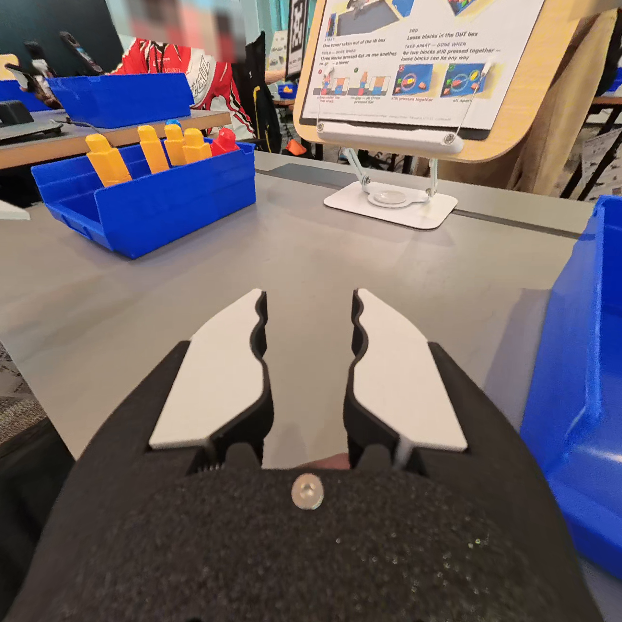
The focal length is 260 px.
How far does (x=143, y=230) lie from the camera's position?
14.93 inches

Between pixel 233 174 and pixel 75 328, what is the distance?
0.34m

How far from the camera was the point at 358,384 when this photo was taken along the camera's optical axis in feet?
0.25

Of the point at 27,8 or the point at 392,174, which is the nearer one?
the point at 392,174

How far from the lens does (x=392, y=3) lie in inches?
13.73

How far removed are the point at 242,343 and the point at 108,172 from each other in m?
0.49

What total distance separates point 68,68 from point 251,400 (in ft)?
14.45

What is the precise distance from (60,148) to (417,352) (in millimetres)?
865

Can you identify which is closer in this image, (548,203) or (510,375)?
(510,375)

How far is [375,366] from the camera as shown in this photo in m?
0.08

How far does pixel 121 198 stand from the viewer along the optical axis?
0.34 metres

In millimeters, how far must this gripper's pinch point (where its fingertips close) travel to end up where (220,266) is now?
264

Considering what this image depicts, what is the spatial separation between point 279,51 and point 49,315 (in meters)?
3.69

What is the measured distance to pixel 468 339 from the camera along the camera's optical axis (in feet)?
0.85

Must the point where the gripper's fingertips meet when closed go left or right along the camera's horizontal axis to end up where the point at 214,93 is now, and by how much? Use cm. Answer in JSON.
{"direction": "left", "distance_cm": 40.1}

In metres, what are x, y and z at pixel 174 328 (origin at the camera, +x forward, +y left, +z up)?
(0.283, 0.149, -0.019)

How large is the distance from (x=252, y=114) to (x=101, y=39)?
312.3 centimetres

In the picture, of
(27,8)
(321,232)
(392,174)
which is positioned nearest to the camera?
(321,232)

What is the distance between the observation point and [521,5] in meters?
0.29

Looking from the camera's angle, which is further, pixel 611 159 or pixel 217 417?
pixel 611 159

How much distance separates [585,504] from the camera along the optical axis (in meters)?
0.12

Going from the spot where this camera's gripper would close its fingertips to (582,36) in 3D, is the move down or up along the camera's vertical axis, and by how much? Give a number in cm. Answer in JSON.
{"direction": "up", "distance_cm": 97.9}

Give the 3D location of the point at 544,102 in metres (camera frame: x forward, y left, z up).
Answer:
(1.063, -0.949, 0.848)

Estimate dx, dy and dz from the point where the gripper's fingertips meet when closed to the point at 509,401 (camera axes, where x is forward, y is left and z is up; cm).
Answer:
(6.7, -16.1, -8.3)

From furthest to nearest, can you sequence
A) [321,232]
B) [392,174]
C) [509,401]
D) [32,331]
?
[392,174], [321,232], [32,331], [509,401]

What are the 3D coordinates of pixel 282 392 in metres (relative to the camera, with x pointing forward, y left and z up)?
(0.223, 0.025, -0.069)

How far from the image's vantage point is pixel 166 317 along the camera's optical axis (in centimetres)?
29.7
